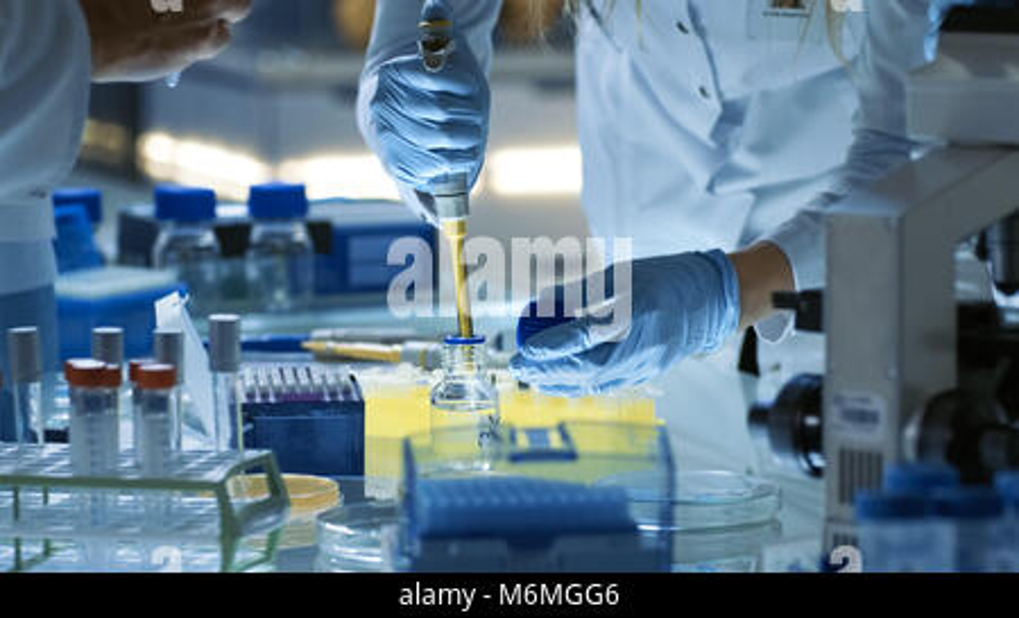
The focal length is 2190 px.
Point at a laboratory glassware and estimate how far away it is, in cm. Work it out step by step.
Position in the image: (225, 381)
Opposite edges: (223, 315), (229, 449)
Size in the image = √((229 − 223)² + (449 − 315)²) = 134 px
True size ≈ 7.1 cm
Distance from the camera = focal length × true size / size in the image = 2190 × 7.1 / 134 = 116.0 cm
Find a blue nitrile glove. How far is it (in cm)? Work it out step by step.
Position in the image: (641, 340)
Opposite edges: (515, 372), (737, 284)
Size in the image = √((737 − 515)² + (372 − 284)²) = 239 px
True size ≈ 14.1 cm
Distance from the camera = focal length × true size / size in the image = 2190 × 14.1 / 239 = 129.2 cm
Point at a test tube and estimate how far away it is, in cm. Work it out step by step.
Position in the image: (93, 442)
Opposite edges: (91, 361), (98, 569)
Size in the image = √((98 − 91)² + (569 − 361)²) = 208 px
True size ≈ 10.4 cm
Distance from the camera = focal length × true size / size in the image = 2190 × 10.4 / 208 = 109.5 cm
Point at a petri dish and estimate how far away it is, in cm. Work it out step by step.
Position in the image: (700, 499)
Opposite edges: (601, 483), (780, 503)
Size in the image = √((780 − 601)² + (503 − 483)²) = 180 px
True size ≈ 9.6 cm
Distance from the camera = focal length × true size / size in the image = 2190 × 9.6 / 180 = 116.8 cm
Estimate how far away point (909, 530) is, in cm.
96.1
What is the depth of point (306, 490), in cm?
119.1
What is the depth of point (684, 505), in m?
1.158
